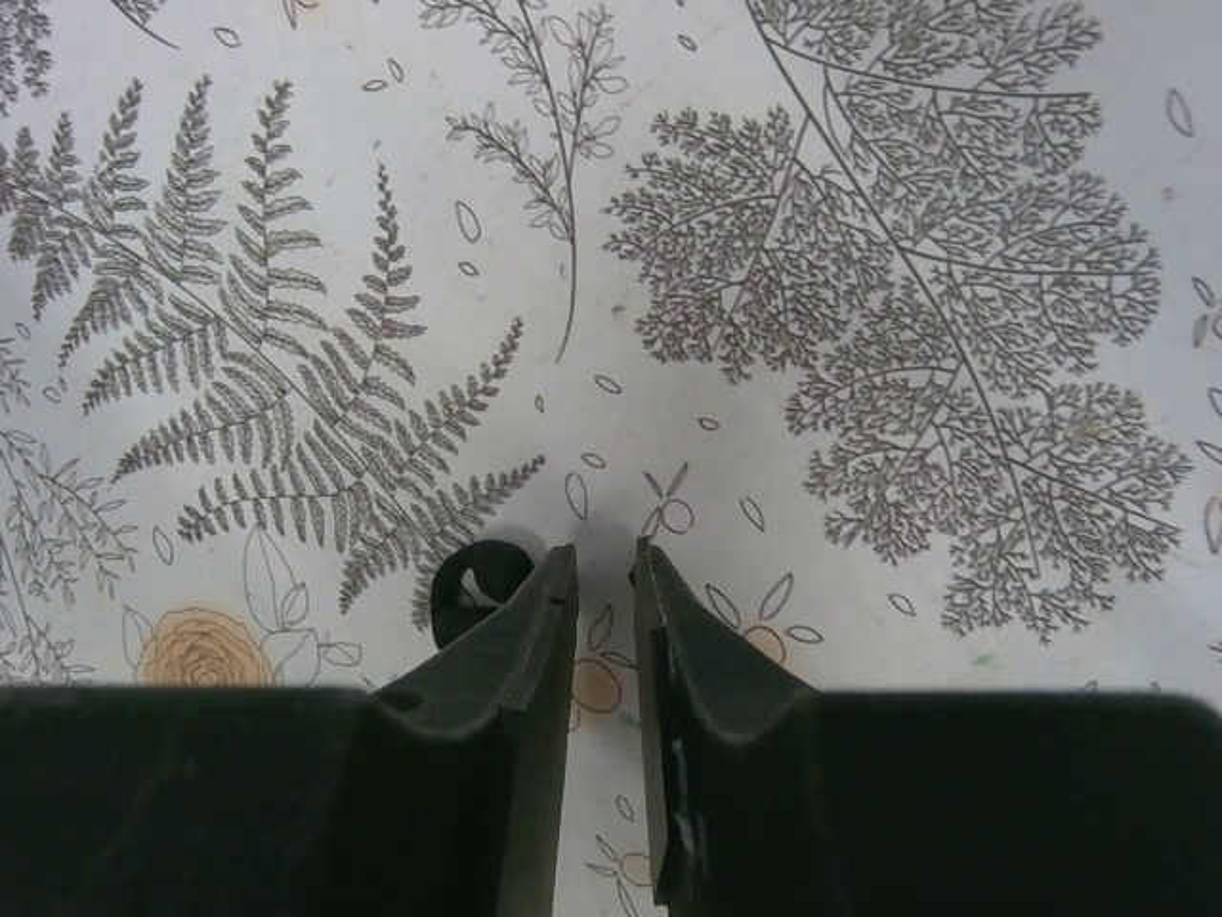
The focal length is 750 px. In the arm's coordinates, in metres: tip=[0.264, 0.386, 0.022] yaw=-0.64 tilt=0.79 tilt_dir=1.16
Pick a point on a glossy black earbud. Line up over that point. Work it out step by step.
Glossy black earbud: at (480, 583)
Going straight down, the gripper lands at: (611, 557)
Error right in the picture ~ -0.028 m
Error up in the picture ~ -0.006 m
Picture right, in the arm's axes = (cos(yaw), sin(yaw)) = (cos(-0.64), sin(-0.64)) = (0.802, -0.597)
Picture up, in the arm's axes = (-sin(yaw), cos(yaw)) = (0.597, 0.802)
Move = error right * picture right + error up * picture up = -0.028 * (0.802, -0.597) + (-0.006) * (0.597, 0.802) = (-0.026, 0.012) m
New position = tip + move = (0.264, 0.386) + (-0.026, 0.012) = (0.238, 0.398) m
Length of the move = sqrt((-0.026)**2 + 0.012**2) = 0.029 m
Lined up already (within 0.02 m)? 0.029 >= 0.02, so no
